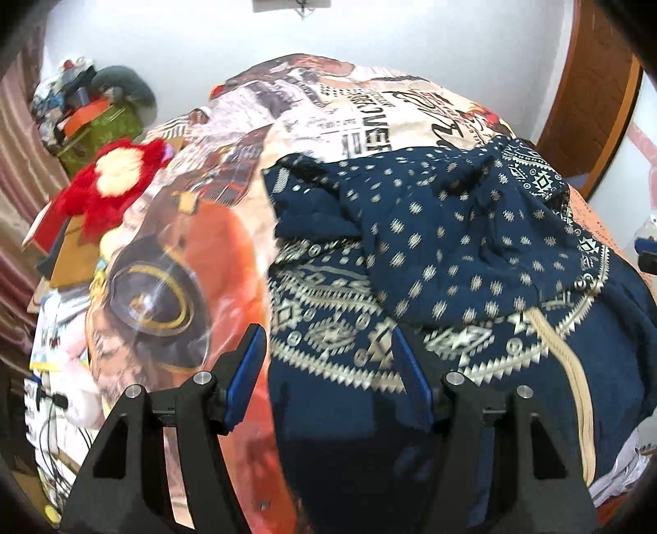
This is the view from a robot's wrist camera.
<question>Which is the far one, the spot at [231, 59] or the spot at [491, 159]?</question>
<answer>The spot at [231, 59], it's more distant.</answer>
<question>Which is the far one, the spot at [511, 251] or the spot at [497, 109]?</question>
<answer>The spot at [497, 109], it's more distant.</answer>
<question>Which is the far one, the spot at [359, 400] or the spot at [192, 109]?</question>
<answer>The spot at [192, 109], it's more distant.</answer>
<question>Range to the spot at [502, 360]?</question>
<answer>The camera is 12.6 cm from the spot at [502, 360].</answer>
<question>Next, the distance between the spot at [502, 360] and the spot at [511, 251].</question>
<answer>Around 9.8 cm, point to point.</answer>
